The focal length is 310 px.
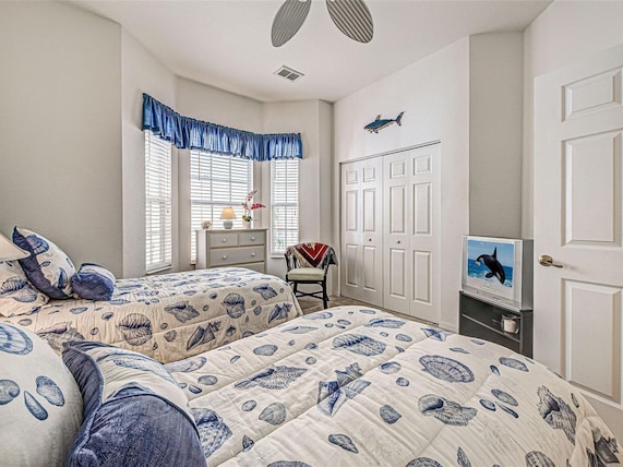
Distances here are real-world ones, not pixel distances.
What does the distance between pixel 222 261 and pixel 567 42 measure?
3.85 metres

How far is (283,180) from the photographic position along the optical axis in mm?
4673

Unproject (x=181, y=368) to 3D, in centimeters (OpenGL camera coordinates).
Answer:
(-45, -47, -108)

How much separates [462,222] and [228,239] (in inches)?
106

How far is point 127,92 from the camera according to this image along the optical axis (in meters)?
2.90

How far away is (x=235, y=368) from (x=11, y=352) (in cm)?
65

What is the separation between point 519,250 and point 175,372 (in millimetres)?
2355

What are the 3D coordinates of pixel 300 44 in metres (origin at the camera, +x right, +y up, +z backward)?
(-0.11, 1.89, -3.09)

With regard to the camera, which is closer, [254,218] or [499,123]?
[499,123]

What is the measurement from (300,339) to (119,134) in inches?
104

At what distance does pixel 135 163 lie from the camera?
306 cm

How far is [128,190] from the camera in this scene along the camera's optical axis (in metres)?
2.93

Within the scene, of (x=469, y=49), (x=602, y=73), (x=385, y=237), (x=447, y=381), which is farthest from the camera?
(x=385, y=237)

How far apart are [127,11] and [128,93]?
25.8 inches

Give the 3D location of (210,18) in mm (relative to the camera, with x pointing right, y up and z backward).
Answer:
(-890, 1889, -2701)

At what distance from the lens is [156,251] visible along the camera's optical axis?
3479 millimetres

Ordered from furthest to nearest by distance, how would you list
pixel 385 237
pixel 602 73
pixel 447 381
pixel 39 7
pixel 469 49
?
1. pixel 385 237
2. pixel 469 49
3. pixel 39 7
4. pixel 602 73
5. pixel 447 381

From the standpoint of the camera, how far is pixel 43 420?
49 centimetres

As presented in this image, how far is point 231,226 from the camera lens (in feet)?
13.7

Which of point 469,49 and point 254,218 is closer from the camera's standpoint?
point 469,49

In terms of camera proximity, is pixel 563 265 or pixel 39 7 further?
pixel 39 7

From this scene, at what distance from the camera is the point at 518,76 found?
285 cm

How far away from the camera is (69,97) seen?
8.41 feet
